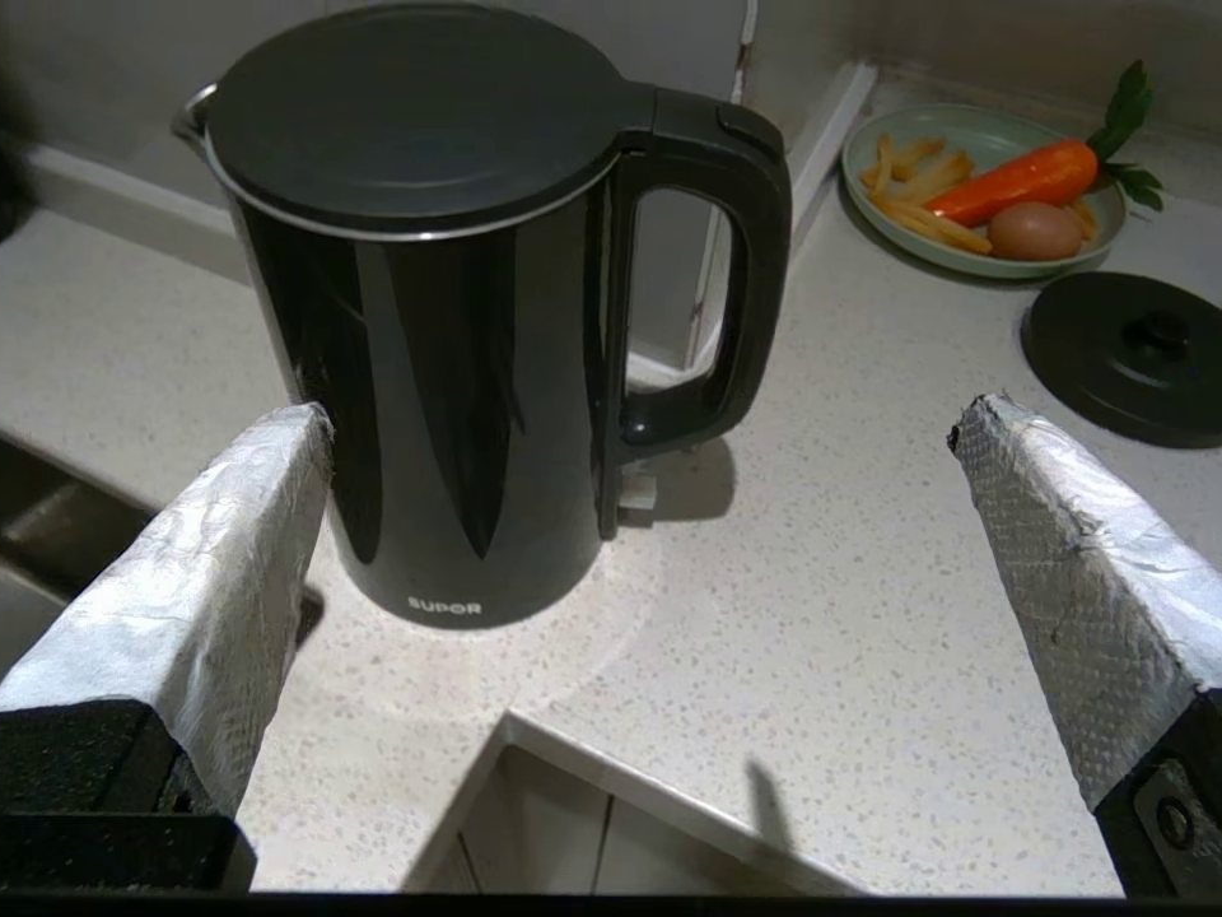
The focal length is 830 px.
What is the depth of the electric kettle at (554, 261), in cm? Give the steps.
Physical size ≈ 18.5 cm
Opposite edges: (281, 371), (784, 170)
Size in the image = √((784 − 281)² + (371 − 170)²) = 542 px
Distance = focal length × physical size ÷ size in the image = 830 × 18.5 ÷ 542 = 28.3 cm
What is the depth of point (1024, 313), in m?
0.537
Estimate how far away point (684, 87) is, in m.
0.325
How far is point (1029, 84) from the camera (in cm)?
62.9
